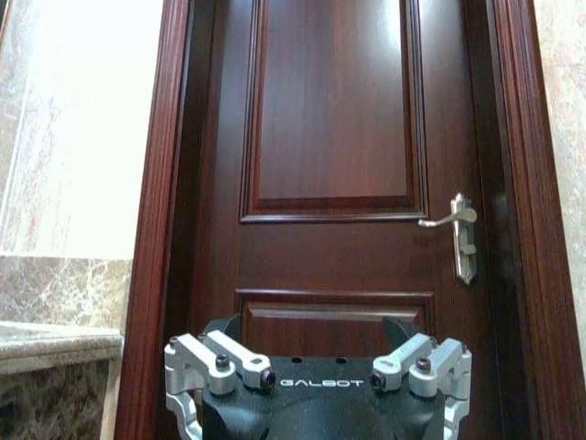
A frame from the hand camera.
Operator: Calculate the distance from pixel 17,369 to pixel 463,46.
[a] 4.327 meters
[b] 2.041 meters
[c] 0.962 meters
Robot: [c]
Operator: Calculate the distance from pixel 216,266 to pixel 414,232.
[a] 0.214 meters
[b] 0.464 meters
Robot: [b]
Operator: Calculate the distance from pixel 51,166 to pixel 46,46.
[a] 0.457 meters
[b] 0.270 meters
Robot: [b]
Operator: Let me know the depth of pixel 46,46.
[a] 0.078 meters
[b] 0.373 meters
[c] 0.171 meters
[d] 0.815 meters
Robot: [d]
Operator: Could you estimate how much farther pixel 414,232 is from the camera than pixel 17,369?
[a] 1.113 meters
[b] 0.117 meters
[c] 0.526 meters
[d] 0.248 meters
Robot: [d]
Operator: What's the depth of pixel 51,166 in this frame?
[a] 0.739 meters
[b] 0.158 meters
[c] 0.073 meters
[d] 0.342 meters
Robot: [a]
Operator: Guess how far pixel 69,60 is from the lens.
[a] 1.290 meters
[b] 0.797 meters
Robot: [b]
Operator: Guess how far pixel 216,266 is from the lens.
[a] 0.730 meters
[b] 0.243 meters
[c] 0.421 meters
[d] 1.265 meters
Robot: [a]
